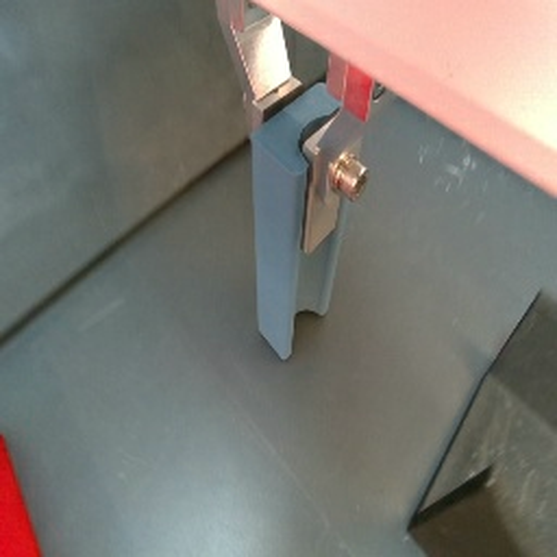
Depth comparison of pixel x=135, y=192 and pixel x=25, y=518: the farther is pixel x=135, y=192.
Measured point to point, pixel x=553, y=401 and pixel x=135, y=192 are ten inches apart.
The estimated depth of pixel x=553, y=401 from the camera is six inches.
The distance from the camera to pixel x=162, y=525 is six inches.
